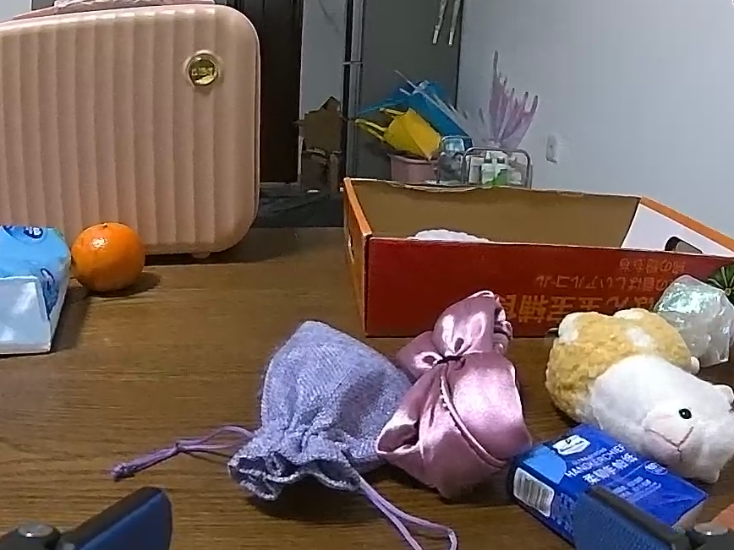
Operator: Which side of the pink case at (98, 136) would you tap to send it toward the middle of the picture, left or right?
Robot: left
Operator: Relative to the pink case at (98, 136), is the camera's pointing error a rightward one?
Robot: yes
